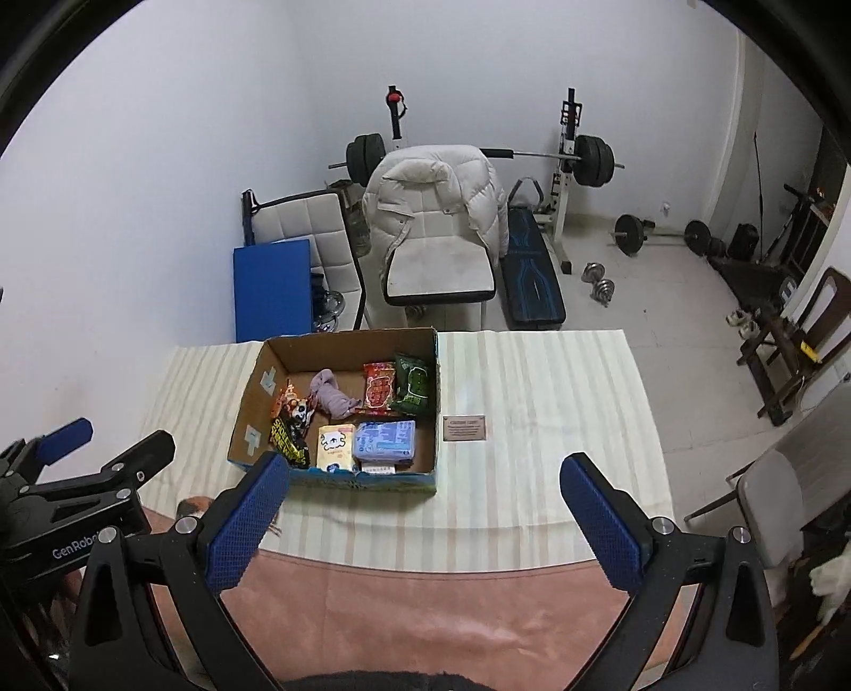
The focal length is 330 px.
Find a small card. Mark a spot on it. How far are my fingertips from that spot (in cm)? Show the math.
Where the fingertips would meet: pixel (428, 449), depth ≈ 12.9 cm
Small card: pixel (464, 428), depth ≈ 55.4 cm
Forward = object depth - fingertip depth = 55.4 - 12.9 = 42.5 cm
Right of the fingertips ≈ 6.6 cm
Down from the fingertips ≈ 8.3 cm
Straight-line distance = √(forward² + right² + down²) = √(42.5² + 6.6² + 8.3²) = 43.8 cm
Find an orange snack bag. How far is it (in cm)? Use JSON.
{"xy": [292, 404], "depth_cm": 54.7}
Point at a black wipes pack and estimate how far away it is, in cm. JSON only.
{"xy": [290, 441], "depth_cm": 50.6}
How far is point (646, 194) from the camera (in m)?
1.830
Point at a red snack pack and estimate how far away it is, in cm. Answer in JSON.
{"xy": [378, 386], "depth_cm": 57.4}
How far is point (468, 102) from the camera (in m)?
1.502
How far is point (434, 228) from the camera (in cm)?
138.3
